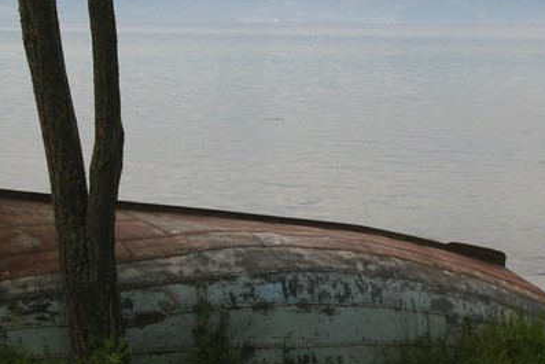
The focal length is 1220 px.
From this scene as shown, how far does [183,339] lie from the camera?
6.76 m

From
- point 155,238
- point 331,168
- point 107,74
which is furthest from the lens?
point 331,168

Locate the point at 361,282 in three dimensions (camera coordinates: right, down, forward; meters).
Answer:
(0.55, 0.62, 7.55)

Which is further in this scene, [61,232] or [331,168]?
[331,168]

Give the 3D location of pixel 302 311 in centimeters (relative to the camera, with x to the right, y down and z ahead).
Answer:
(18, 75, 717)

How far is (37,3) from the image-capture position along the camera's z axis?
6.35 metres

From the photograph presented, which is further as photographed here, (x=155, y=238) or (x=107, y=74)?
(x=155, y=238)

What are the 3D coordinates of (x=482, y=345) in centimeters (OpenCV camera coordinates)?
(132, 103, 771)

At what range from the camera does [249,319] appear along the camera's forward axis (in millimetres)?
6990

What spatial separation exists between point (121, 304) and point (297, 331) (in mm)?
1052

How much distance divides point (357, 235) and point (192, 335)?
2139 mm

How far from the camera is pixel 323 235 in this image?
27.0 ft

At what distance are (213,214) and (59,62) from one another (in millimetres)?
2293

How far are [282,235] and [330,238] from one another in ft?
1.26

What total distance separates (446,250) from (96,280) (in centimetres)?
365

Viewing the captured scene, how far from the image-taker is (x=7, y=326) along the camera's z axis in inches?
255

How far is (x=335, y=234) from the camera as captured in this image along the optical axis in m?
8.44

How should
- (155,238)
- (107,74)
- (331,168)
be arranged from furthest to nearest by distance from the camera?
(331,168)
(155,238)
(107,74)

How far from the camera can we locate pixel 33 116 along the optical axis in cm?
4035

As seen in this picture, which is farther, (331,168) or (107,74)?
(331,168)

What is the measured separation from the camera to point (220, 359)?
6748mm

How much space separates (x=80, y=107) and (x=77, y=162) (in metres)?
38.4

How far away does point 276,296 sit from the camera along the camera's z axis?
23.4ft
